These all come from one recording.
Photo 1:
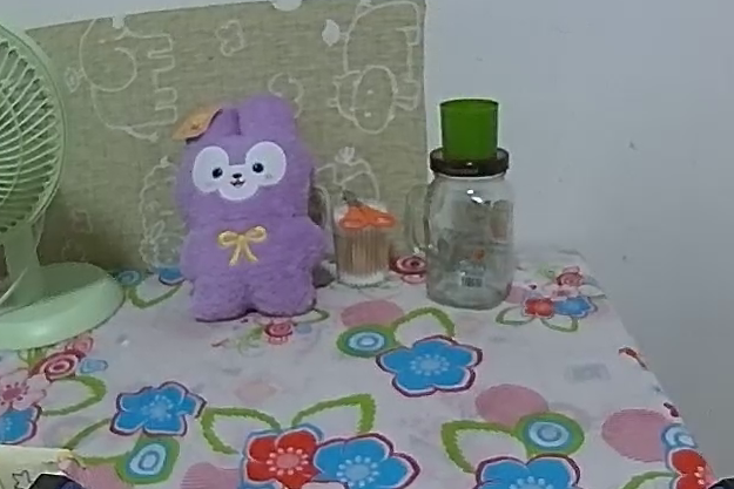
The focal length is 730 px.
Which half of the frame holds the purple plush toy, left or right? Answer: left
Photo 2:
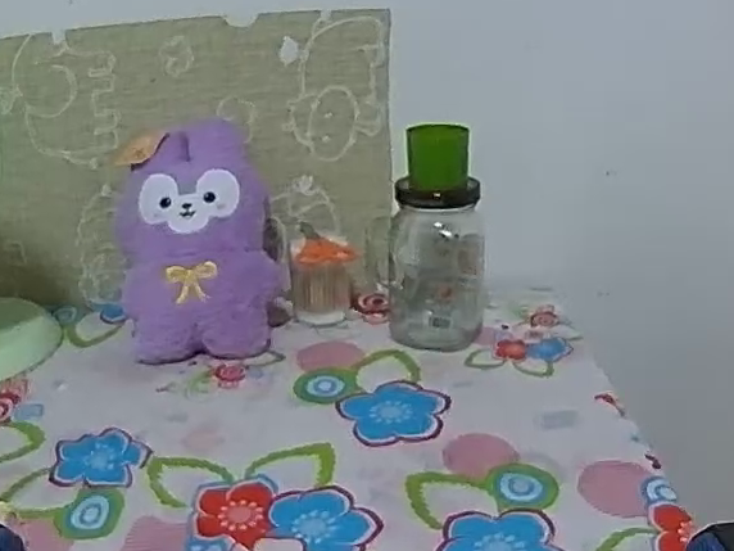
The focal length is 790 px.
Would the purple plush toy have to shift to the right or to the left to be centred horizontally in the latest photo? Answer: right
